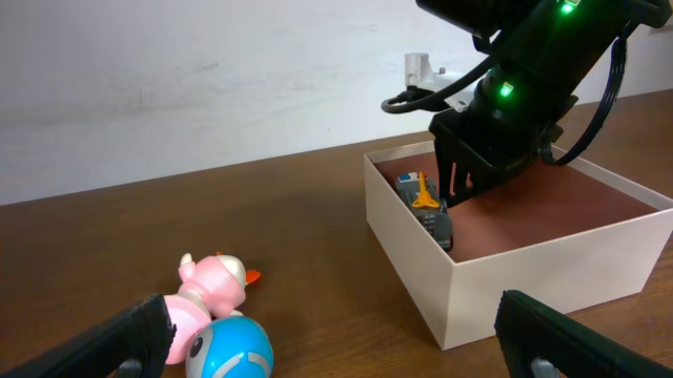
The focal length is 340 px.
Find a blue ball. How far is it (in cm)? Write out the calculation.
Pixel: (229, 353)
Edges: (191, 347), (270, 347)
Apparent size = 270 - 191 = 79 px
Actual size: about 5.2 cm
Depth = focal length * actual size / apparent size = 340 * 5.2 / 79 = 22.4 cm
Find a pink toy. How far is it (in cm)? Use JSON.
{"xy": [211, 294], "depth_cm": 29.7}
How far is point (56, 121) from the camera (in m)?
0.522
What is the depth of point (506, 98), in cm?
23.9
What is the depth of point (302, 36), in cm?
54.8
